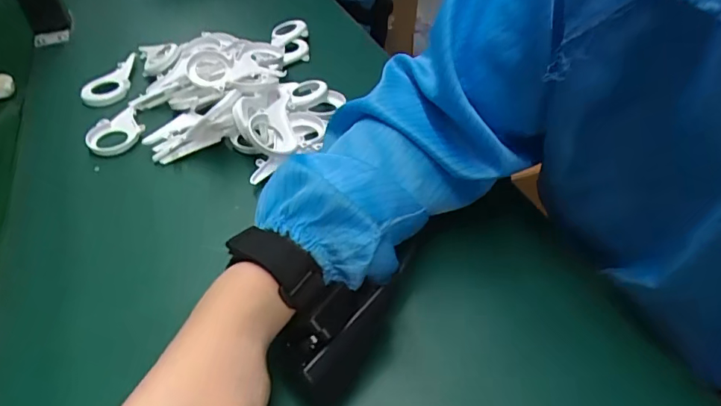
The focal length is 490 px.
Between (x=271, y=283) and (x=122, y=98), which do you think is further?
(x=122, y=98)

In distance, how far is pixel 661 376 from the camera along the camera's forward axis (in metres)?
0.295

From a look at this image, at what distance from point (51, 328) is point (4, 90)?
0.346 m

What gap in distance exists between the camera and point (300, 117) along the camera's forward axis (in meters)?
0.467

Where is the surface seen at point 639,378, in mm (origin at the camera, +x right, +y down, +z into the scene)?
(167, 106, 296)

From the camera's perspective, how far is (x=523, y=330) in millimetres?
326

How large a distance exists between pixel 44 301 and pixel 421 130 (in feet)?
0.907

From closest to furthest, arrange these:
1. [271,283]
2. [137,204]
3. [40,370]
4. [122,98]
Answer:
[271,283]
[40,370]
[137,204]
[122,98]

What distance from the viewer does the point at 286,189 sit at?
29.0 centimetres

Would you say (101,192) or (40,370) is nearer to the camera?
(40,370)

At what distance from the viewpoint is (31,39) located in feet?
1.992

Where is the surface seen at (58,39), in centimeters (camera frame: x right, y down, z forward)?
(-37.5, -20.3, 61.3)

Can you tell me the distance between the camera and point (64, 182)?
41.7cm

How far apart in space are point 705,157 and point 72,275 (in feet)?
1.279

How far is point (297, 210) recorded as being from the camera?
27.8cm

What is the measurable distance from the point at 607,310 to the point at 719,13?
205 mm

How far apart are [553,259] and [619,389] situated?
9.4 centimetres

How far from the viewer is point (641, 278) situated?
0.289 m

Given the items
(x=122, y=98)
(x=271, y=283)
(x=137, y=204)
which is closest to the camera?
(x=271, y=283)

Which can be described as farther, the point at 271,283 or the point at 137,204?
the point at 137,204

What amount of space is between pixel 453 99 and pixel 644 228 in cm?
13.9

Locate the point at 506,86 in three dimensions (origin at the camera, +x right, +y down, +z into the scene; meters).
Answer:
(0.088, -0.070, 0.297)

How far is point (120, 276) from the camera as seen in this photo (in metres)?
0.347
